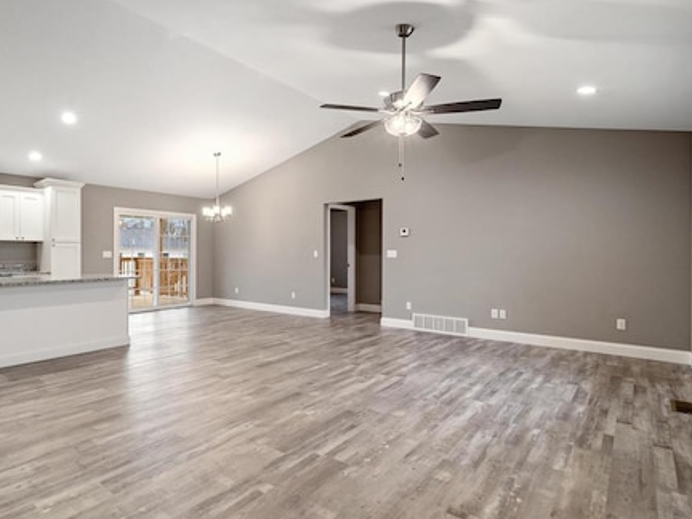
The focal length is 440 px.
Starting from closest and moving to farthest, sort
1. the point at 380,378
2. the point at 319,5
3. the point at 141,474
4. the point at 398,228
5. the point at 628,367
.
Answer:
the point at 141,474 → the point at 319,5 → the point at 380,378 → the point at 628,367 → the point at 398,228

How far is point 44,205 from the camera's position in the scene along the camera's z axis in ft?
21.5

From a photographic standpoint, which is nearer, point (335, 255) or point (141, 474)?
point (141, 474)

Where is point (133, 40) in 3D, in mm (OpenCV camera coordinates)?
(-2159, -2215, 4204)

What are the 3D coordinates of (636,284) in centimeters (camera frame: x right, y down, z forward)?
(347, 30, 586)

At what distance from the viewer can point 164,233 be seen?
9.04 meters

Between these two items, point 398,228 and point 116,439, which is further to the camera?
point 398,228

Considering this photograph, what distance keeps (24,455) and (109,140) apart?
16.4ft

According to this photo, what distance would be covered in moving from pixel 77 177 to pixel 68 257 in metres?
1.45

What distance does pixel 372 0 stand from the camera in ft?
10.1

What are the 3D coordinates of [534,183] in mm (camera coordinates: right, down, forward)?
(2475, -1025, 6305)

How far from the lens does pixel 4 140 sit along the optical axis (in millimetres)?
5390

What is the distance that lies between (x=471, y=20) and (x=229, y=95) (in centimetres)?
355

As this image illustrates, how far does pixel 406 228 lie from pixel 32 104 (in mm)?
5462

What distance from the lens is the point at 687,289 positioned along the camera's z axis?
18.5ft

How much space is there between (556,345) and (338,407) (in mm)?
3845

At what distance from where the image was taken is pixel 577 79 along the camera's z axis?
414 centimetres

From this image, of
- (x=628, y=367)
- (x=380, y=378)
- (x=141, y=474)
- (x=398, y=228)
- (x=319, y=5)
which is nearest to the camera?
(x=141, y=474)

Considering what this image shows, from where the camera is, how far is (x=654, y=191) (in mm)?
5733

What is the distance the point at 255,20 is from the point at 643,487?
4108 millimetres

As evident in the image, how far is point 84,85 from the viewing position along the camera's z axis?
473 cm

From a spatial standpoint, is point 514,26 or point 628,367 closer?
point 514,26

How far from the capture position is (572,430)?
3.40 metres
